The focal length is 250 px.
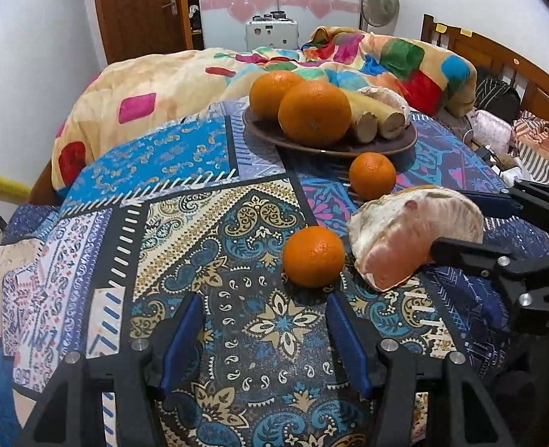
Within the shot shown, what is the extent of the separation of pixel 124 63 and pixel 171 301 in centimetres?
81.1

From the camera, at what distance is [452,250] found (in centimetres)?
11.6

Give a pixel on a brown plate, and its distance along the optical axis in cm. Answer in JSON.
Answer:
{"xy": [401, 145], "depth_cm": 21.0}

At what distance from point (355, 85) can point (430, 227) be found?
547mm

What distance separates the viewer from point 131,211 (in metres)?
0.184

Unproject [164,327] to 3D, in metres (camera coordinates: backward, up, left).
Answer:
(-0.081, -0.039, 0.042)

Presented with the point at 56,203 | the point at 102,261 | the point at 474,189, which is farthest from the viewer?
the point at 56,203

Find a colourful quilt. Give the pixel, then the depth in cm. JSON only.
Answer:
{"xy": [185, 78], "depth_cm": 48.9}

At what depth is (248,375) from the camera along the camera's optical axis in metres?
0.099

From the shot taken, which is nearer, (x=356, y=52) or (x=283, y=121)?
(x=283, y=121)

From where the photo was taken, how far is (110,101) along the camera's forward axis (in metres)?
0.461

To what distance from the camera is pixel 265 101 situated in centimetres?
22.3

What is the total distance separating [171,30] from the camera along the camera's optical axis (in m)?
1.700

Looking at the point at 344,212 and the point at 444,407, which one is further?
the point at 344,212

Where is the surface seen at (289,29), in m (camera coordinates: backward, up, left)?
(-1.296, 1.314, -0.115)

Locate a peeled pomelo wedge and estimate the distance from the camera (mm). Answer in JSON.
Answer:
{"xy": [405, 235], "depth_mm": 129}

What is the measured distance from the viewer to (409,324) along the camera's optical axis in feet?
0.365

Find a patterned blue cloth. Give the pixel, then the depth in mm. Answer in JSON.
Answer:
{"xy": [225, 235], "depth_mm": 162}

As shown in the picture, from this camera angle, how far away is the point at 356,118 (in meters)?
0.209

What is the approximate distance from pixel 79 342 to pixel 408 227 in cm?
21.2

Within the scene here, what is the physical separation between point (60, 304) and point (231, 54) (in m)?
0.961
